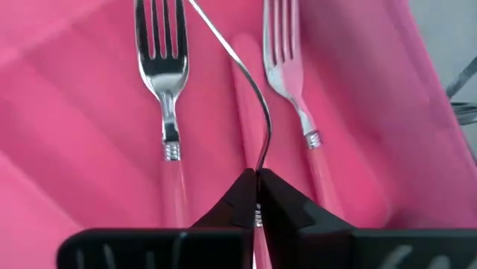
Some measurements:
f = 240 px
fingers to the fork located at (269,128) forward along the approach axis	0.049 m
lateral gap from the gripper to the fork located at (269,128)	Right by 0.009 m
